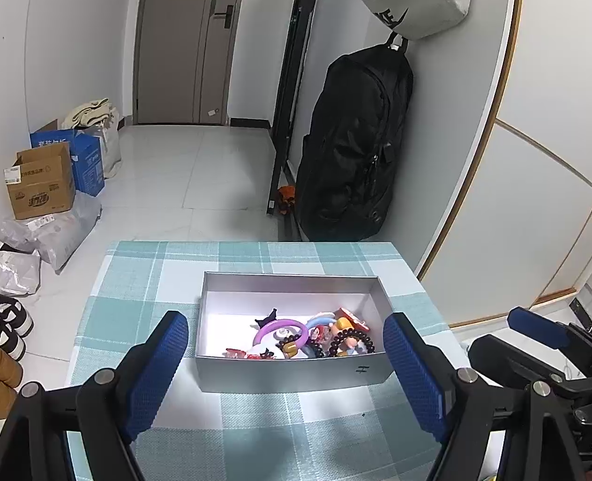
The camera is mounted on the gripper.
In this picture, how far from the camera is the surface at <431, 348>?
8.4 cm
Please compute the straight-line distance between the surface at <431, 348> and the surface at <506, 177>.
53.0 cm
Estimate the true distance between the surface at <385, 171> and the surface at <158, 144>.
179.1 cm
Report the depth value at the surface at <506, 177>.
44.0 cm
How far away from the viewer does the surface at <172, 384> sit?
22.3 cm
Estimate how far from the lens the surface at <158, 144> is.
180.9 cm
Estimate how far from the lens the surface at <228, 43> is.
192.8 cm
